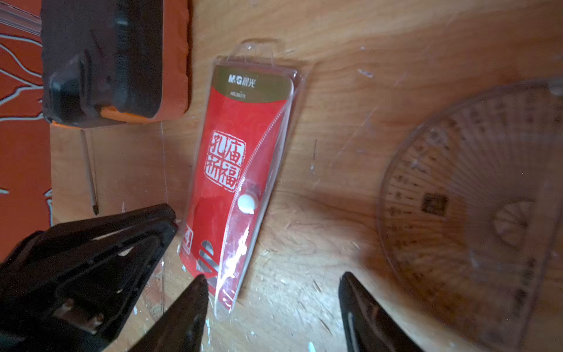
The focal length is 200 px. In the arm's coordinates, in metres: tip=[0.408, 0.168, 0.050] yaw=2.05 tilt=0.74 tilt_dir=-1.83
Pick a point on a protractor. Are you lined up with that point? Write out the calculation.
Protractor: pixel (472, 194)
Spot straight below the gripper: (306, 259)
Gap right in the picture ≈ 0.074 m
Gap up in the picture ≈ 0.043 m
Picture right, in the arm's axes = (cos(yaw), sin(yaw)) = (cos(2.05), sin(2.05)) = (-0.461, 0.887)
Picture up, in the arm's axes = (-sin(yaw), cos(yaw)) = (-0.887, -0.461)
Move = gap right * picture right + gap up * picture up = 0.074 * (-0.461, 0.887) + 0.043 * (-0.887, -0.461) = (-0.072, 0.046) m
Target = tip + move = (0.408, 0.168) + (-0.072, 0.046) = (0.336, 0.214) m
Length of the move = sqrt((-0.072)^2 + 0.046^2) = 0.085 m
Lined up (within 0.02 m)? 0.085 >= 0.02, so no
